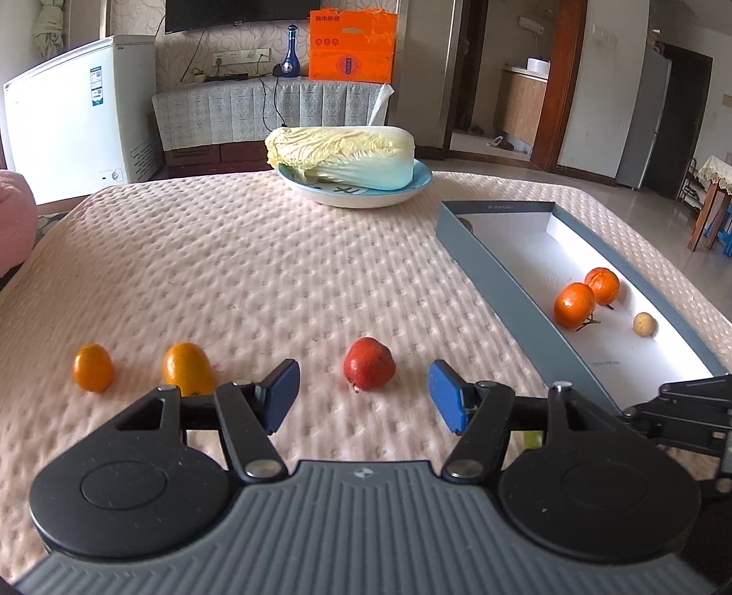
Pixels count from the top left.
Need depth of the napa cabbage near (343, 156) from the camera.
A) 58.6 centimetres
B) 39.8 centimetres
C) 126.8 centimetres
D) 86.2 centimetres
B

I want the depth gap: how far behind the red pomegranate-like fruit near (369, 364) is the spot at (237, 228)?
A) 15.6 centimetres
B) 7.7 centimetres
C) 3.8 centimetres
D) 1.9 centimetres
A

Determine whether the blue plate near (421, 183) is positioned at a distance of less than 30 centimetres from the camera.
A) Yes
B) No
B

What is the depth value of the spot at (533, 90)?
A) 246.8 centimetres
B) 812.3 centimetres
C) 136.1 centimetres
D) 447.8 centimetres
A

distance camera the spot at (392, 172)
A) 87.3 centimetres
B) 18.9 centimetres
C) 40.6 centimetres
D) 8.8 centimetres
C

